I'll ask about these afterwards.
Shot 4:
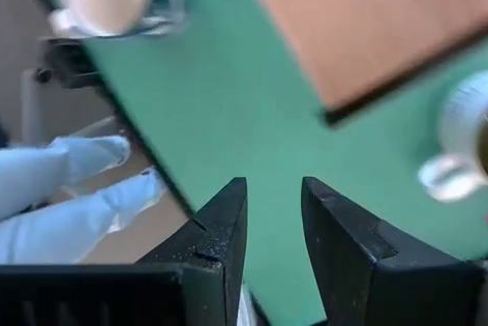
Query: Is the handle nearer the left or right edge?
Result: right
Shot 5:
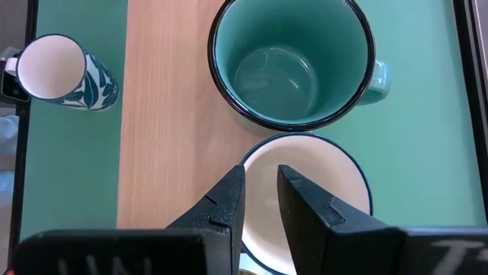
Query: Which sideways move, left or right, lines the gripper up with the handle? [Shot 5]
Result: right
